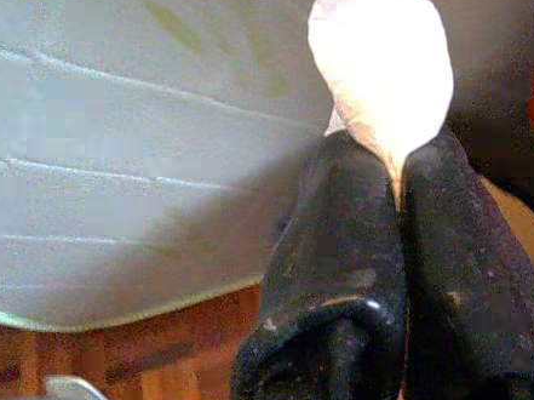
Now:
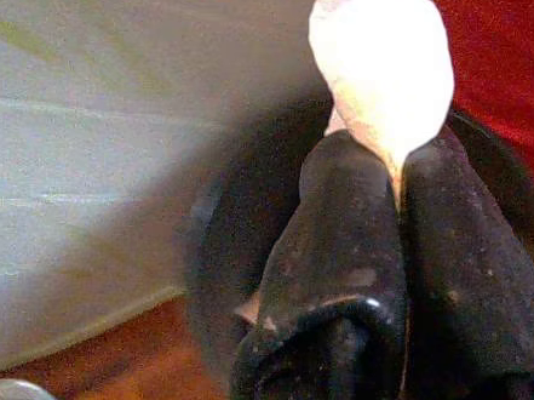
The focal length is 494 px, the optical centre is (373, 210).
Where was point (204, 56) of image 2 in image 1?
hidden
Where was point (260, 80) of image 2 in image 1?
hidden
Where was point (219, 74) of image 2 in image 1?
hidden
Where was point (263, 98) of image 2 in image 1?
hidden
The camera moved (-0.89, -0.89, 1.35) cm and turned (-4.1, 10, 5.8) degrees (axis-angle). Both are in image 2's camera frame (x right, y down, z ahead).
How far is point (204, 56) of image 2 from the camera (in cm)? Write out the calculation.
Same point in image 1: hidden, so can't triangulate
Depth by eye: about 35.2 cm
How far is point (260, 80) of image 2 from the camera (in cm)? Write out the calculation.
Same point in image 1: hidden, so can't triangulate
Depth by eye: about 40.2 cm
